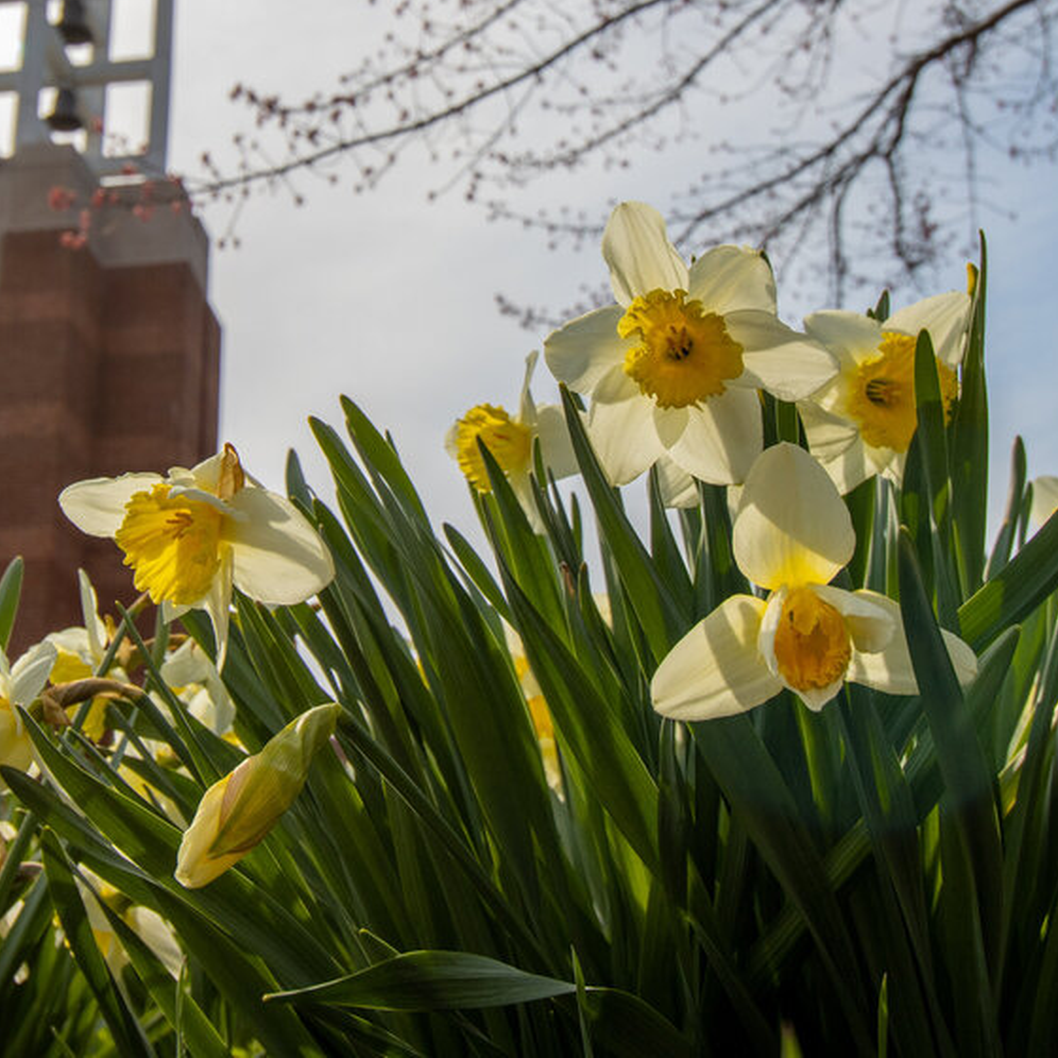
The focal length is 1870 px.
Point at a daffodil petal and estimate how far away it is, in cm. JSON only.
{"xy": [716, 667], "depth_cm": 51.6}
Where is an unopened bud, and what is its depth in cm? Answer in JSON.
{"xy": [252, 798], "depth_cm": 51.6}
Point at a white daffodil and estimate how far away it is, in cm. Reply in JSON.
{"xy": [790, 607], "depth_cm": 51.8}
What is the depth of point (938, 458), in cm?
60.5
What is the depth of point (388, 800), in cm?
59.6
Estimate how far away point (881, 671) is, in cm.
51.6
